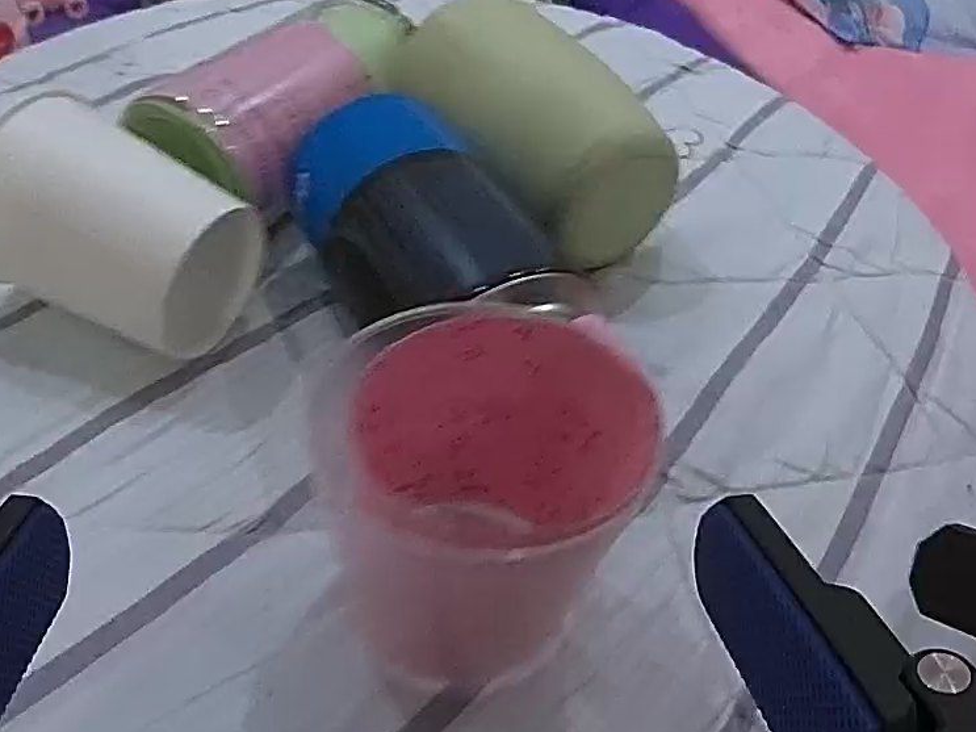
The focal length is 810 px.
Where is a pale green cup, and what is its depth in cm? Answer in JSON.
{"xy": [531, 122], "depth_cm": 27.5}
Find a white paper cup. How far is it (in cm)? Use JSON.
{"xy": [107, 228], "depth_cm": 23.0}
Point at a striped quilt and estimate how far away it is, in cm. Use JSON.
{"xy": [185, 674], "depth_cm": 16.9}
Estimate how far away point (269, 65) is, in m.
0.29
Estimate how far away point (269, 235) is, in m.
0.31
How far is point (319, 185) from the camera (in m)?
0.26
